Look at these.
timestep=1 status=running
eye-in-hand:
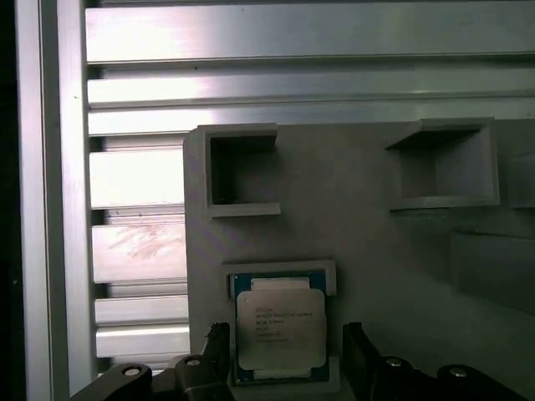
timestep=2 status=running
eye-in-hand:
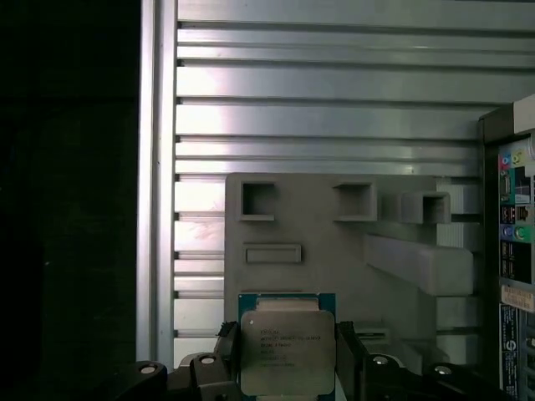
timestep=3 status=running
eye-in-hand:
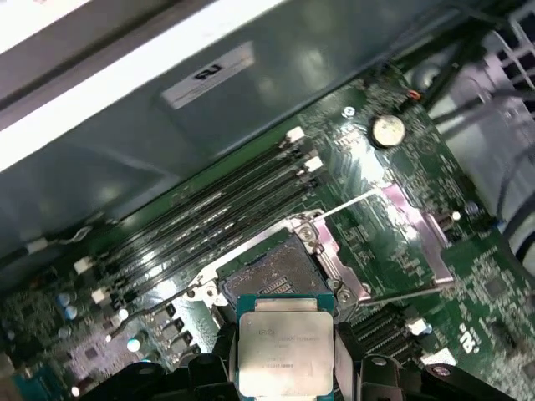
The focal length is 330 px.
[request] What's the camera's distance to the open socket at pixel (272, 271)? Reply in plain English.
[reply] It's about 20.8 centimetres away.
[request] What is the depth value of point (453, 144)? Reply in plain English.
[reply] It's about 22.8 centimetres away.
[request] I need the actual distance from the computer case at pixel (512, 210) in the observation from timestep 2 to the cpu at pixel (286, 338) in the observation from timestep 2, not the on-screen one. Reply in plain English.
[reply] approx 28.6 centimetres
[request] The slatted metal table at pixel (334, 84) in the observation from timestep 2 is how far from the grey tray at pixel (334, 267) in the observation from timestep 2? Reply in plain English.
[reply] About 18.9 centimetres, straight-line.
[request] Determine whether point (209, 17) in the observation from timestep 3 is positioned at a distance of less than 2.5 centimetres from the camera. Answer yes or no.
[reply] no
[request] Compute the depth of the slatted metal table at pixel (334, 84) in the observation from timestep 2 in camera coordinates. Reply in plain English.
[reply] The camera is 34.3 centimetres from the slatted metal table at pixel (334, 84) in the observation from timestep 2.
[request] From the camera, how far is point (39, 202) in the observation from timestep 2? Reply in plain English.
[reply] About 114.8 centimetres.
